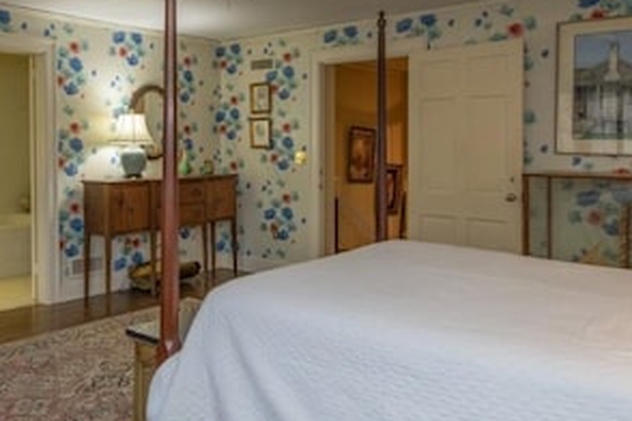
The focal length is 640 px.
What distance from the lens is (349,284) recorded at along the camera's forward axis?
2256mm

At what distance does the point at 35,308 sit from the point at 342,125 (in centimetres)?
352

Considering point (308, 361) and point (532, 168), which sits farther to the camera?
point (532, 168)

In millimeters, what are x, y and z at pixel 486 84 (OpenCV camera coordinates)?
(1187, -908, 4787)

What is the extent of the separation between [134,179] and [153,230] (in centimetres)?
47

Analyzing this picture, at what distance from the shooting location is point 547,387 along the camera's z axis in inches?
59.9

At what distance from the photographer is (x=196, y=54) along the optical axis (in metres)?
6.19

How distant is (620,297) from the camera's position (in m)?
2.23

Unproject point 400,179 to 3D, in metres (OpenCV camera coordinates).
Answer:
(0.93, -0.37, 7.58)

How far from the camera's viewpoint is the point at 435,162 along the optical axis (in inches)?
199

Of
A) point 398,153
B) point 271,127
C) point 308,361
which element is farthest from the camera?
point 398,153

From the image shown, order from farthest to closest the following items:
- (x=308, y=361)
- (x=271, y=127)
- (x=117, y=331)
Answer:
(x=271, y=127)
(x=117, y=331)
(x=308, y=361)

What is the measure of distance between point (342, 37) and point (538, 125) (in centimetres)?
181

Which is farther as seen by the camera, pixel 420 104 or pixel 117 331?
pixel 420 104

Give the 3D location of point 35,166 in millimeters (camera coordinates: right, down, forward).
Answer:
(-2299, -362, 4962)

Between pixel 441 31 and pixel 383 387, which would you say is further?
pixel 441 31

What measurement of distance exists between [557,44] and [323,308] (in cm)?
353

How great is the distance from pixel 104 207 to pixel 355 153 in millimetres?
2940

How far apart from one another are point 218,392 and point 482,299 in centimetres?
88

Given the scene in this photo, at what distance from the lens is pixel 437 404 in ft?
5.36

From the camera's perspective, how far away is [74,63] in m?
5.02

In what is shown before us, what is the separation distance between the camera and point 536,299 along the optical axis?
2.16 m

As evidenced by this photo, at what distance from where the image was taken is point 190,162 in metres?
6.23
